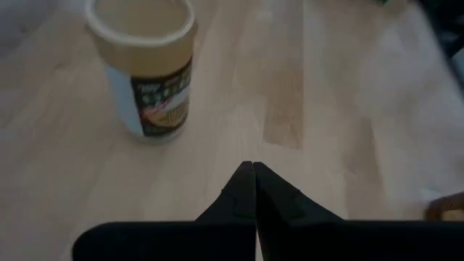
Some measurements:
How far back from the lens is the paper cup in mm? 125 millimeters
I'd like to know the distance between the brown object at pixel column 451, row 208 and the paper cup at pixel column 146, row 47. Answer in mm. 276 millimeters
